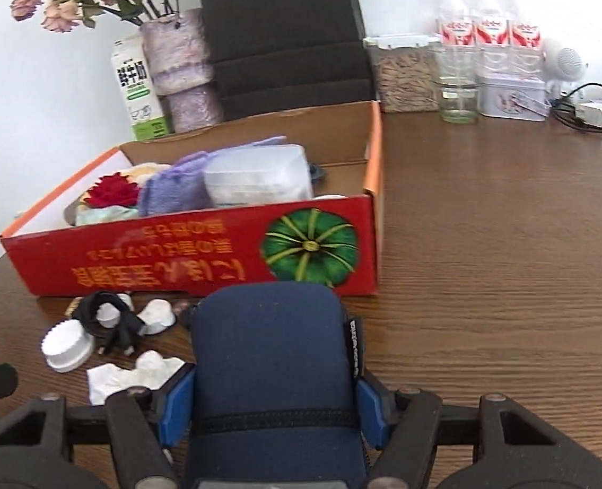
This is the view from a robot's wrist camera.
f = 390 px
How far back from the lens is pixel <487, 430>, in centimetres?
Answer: approx. 7.0 centimetres
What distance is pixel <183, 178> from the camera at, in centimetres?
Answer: approx. 24.2 centimetres
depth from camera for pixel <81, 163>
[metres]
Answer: approx. 0.939 metres
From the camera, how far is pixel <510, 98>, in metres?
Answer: approx. 0.501 metres
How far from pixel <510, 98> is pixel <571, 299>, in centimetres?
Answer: approx. 41.3 centimetres
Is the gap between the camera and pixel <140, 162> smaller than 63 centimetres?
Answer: yes
